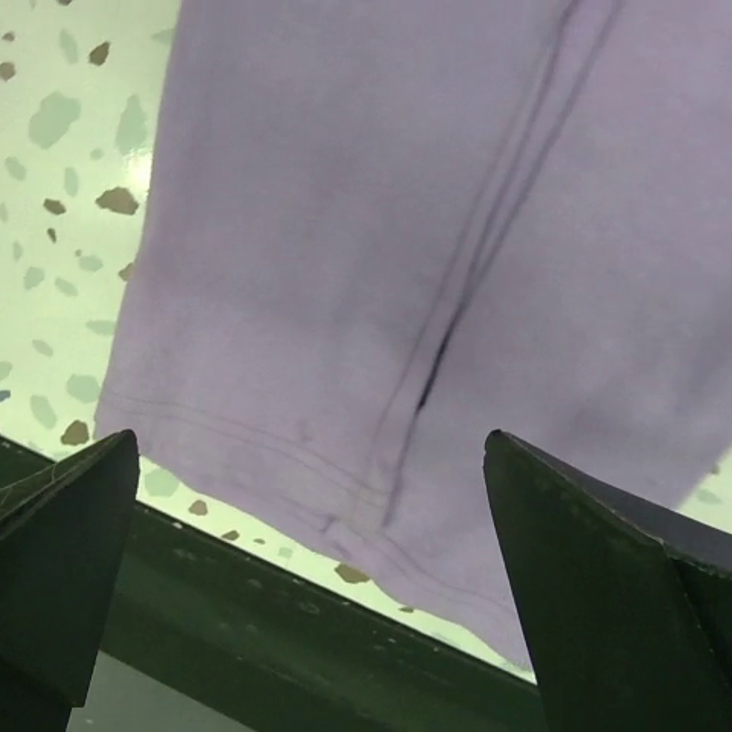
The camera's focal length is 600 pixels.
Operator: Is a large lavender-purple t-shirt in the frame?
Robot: yes
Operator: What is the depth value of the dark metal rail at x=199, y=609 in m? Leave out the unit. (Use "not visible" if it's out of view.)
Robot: 0.312
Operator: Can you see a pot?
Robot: no
